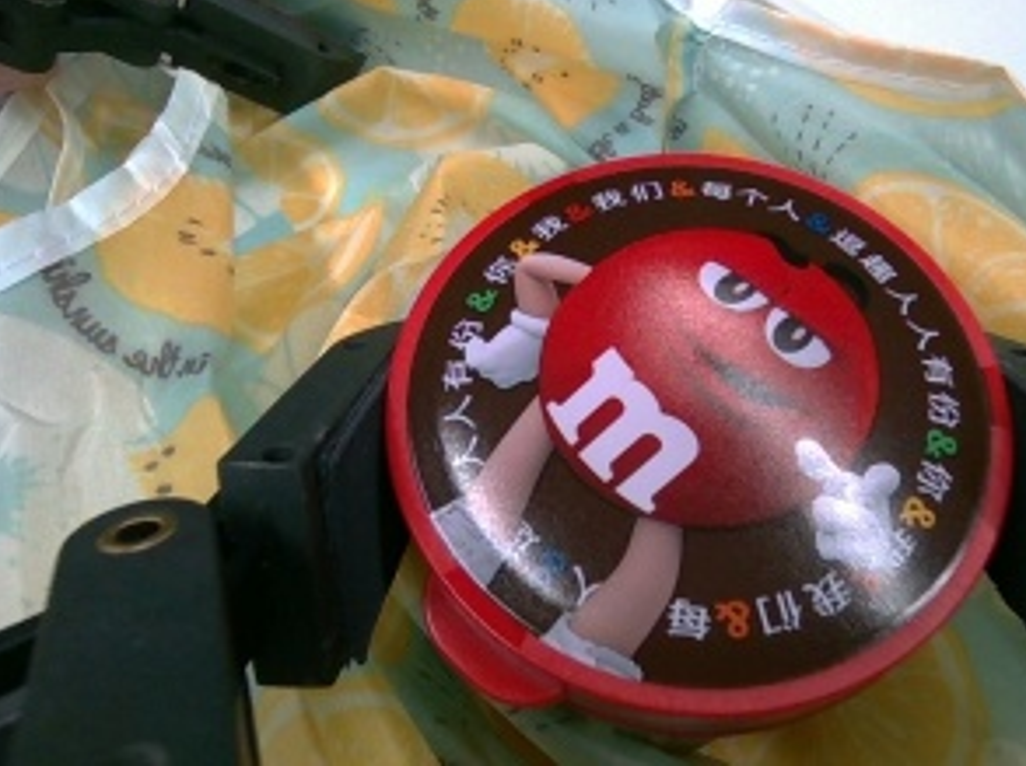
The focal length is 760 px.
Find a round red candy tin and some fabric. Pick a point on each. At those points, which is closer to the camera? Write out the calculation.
Round red candy tin: at (698, 421), depth ≈ 8.2 cm
Fabric: at (166, 232), depth ≈ 11.2 cm
Depths: 8.2 < 11.2
Closer: round red candy tin
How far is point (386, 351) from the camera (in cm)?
9.2
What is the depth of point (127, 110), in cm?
17.0
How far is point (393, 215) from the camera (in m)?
0.167
